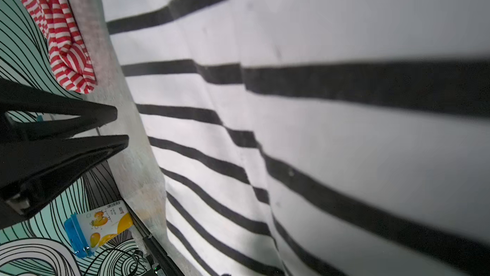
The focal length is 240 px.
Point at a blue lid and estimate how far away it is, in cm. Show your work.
Position in the image: (72, 228)
Endpoints: (68, 218), (85, 257)
Apparent size = sqrt((85 - 68)**2 + (257 - 218)**2) = 43 px
Physical size ~ 8.4 cm
Distance from the camera = focal length * physical size / apparent size = 240 * 8.4 / 43 = 46.9 cm
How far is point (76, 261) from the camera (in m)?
0.57
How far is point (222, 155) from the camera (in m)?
0.10
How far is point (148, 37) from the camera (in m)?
0.09
